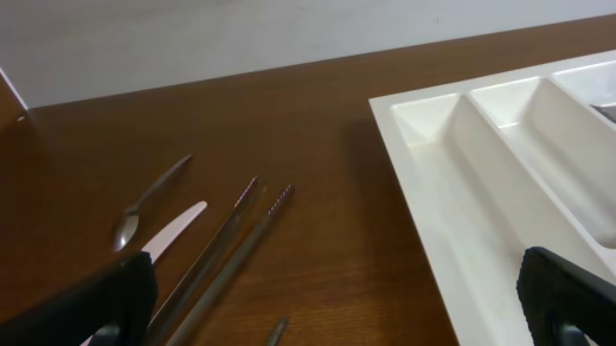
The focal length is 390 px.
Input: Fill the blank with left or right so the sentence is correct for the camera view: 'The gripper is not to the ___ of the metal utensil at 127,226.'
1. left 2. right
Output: 1.
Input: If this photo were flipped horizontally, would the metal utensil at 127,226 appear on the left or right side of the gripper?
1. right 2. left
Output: 1.
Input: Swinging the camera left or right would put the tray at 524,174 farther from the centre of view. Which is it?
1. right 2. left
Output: 2.
